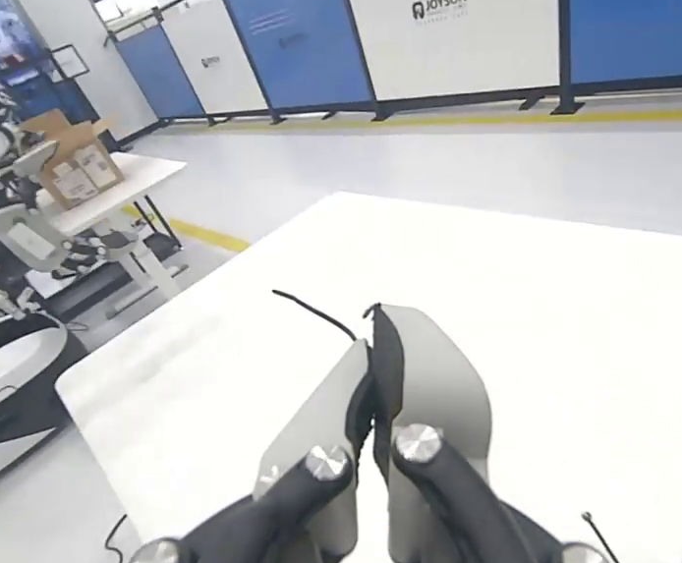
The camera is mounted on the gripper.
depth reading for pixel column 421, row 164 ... 8.2 feet
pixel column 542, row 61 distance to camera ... 7.9 feet
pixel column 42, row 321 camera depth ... 6.6 feet
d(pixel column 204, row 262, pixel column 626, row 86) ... 7.7 feet
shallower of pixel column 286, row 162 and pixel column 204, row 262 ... pixel column 204, row 262
